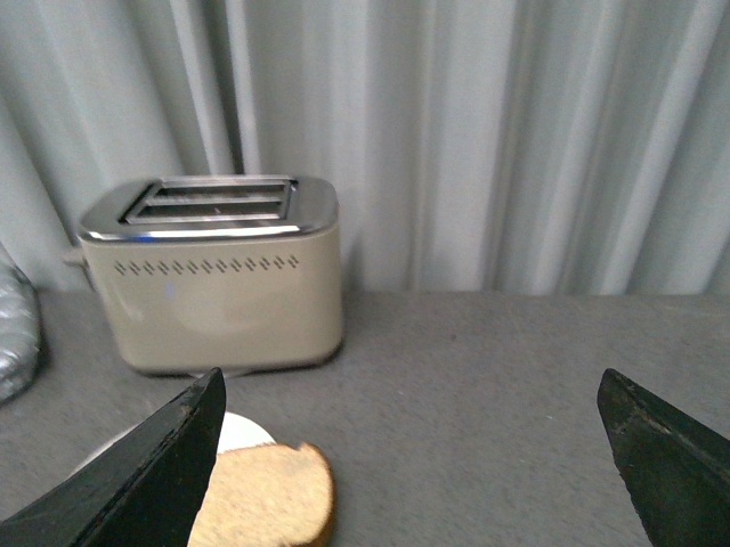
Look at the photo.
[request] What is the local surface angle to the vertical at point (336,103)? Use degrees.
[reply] 2
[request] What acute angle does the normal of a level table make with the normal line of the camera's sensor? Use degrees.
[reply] 60
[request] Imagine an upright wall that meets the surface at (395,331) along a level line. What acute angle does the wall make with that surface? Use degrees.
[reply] 90
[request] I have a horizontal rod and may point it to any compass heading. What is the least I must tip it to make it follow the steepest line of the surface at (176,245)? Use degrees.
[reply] 86
